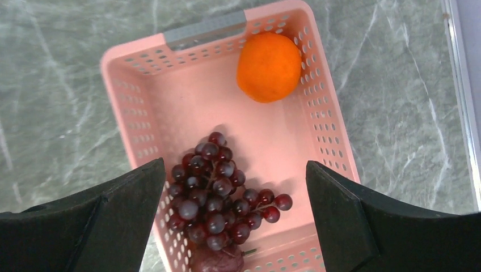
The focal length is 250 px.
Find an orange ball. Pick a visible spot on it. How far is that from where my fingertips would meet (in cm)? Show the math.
Where the fingertips would meet: at (235, 165), depth ≈ 14.9 cm
Orange ball: at (269, 59), depth ≈ 24.2 cm
Ahead = object depth − fingertip depth = 24.2 − 14.9 = 9.3 cm
Right of the fingertips ≈ 3.0 cm
Down from the fingertips ≈ -9.3 cm
Total distance = √(ahead² + right² + down²) = √(9.3² + 3.0² + (-9.3)²) = 13.5 cm
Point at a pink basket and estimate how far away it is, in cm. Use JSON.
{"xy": [177, 98], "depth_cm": 31.2}
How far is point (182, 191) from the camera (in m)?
0.283
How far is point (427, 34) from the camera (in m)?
0.336
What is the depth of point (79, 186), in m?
0.310
